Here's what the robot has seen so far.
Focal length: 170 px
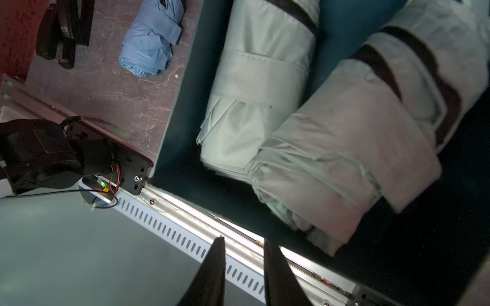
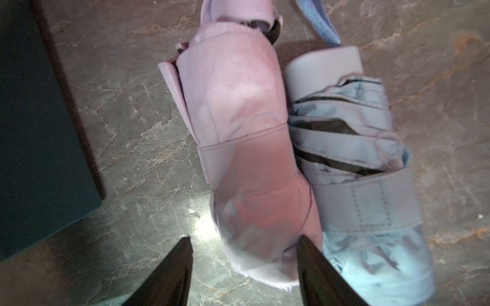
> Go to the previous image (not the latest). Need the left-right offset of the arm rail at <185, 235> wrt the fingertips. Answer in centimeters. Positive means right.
-11.0
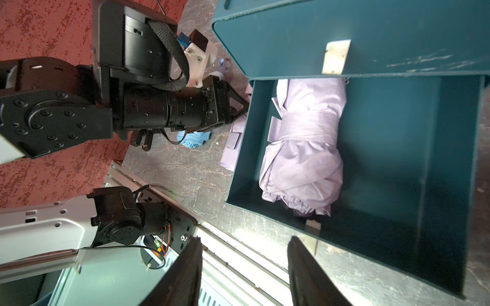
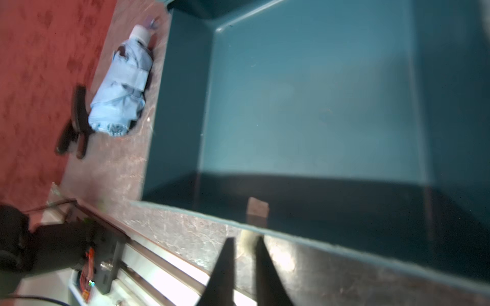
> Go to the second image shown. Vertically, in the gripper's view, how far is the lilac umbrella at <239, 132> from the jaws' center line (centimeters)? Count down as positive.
-5.4
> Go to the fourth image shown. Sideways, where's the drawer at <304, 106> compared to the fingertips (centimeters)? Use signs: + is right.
5.0
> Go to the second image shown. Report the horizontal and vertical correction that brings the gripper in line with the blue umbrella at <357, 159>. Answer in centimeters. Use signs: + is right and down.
(6.5, -4.0)
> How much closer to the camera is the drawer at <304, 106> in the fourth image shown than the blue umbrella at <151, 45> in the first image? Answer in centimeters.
14.8
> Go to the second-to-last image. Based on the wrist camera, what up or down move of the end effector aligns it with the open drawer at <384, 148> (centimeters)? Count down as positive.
-0.8
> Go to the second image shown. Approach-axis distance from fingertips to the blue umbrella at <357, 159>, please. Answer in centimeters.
2.3
